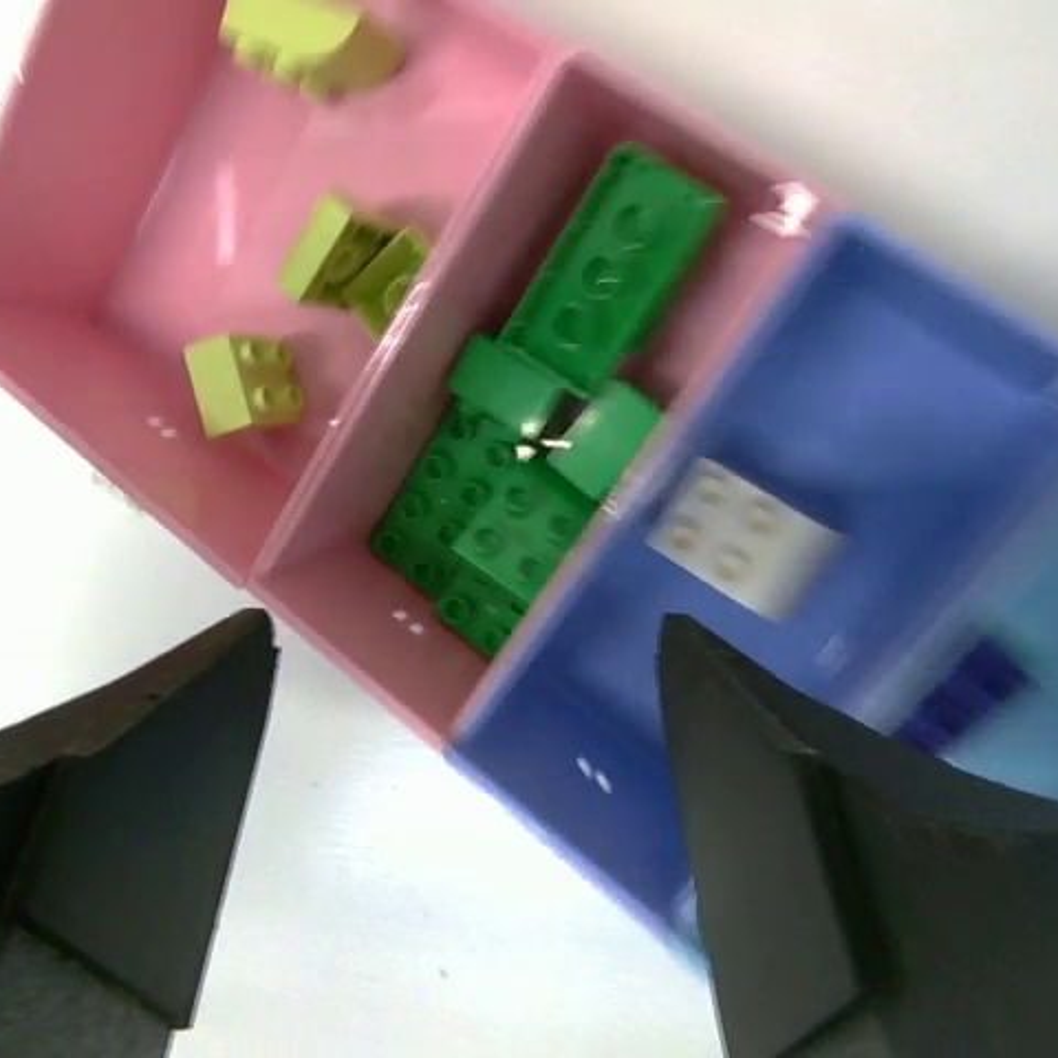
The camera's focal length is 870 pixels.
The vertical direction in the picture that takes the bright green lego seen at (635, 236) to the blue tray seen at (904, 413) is down.
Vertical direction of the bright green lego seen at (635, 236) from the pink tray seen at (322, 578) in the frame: up
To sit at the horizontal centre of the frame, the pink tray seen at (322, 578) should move right.
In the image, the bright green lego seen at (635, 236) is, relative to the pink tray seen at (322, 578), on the right.
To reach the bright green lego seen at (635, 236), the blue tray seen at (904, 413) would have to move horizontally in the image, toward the left.
